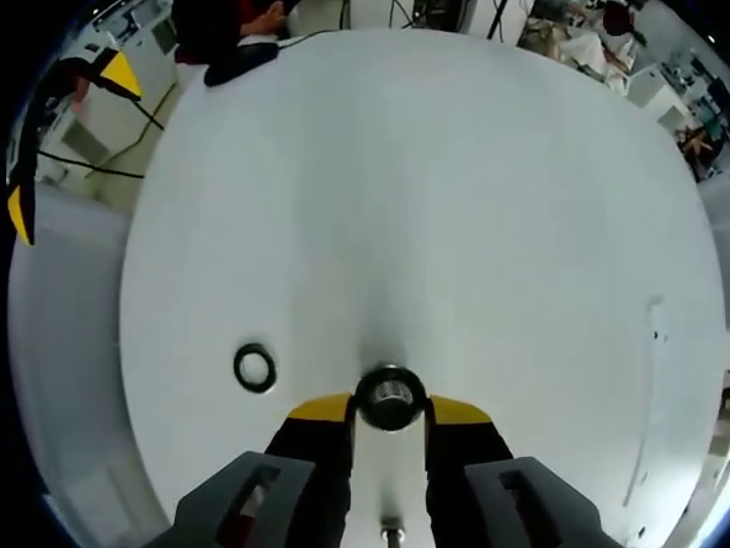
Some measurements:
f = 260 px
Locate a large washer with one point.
[271, 378]
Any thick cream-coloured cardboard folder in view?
No.
